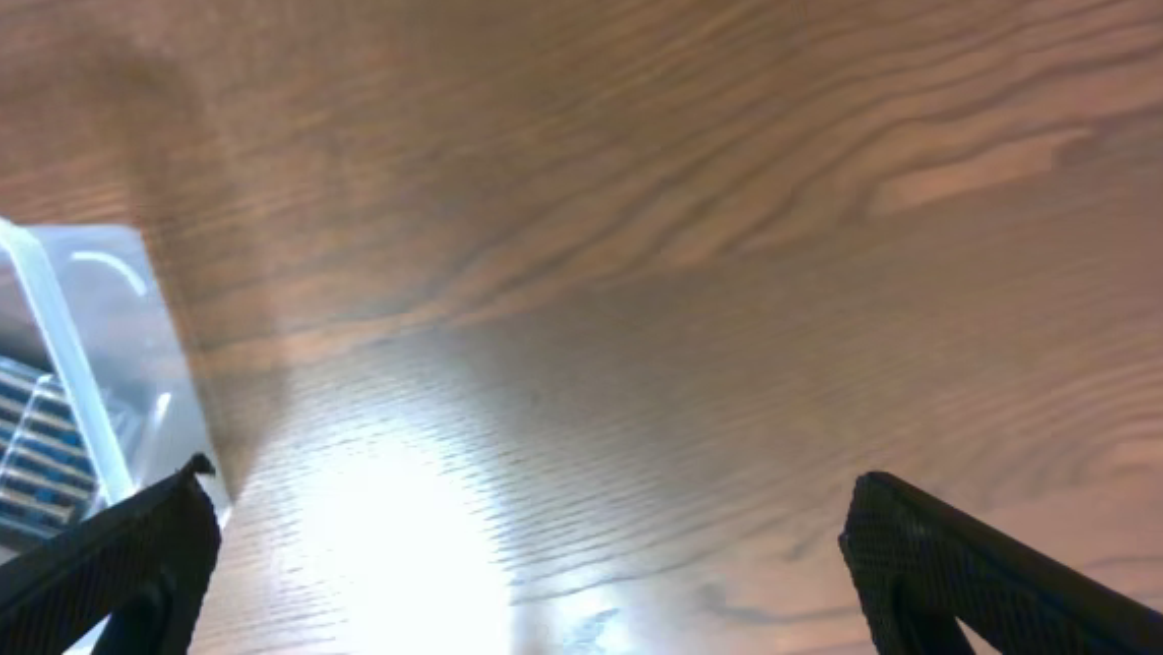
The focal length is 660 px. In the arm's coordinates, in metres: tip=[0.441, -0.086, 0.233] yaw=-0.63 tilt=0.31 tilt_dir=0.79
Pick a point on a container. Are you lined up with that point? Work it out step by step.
Container: at (39, 291)
Where the gripper would land: (504, 295)
Error right in the picture ≈ -0.164 m
Error up in the picture ≈ 0.015 m
Picture right, in the arm's axes = (cos(yaw), sin(yaw)) = (cos(-0.63), sin(-0.63)) = (0.808, -0.589)
Picture up, in the arm's axes = (-sin(yaw), cos(yaw)) = (0.589, 0.808)
Move = error right × picture right + error up × picture up = -0.164 × (0.808, -0.589) + 0.015 × (0.589, 0.808) = (-0.124, 0.109) m
Target = tip + move = (0.441, -0.086) + (-0.124, 0.109) = (0.317, 0.023) m
Length of the move = √((-0.124)² + 0.109²) = 0.165 m
Lined up (within 0.02 m)? 0.165 ≥ 0.02, so no
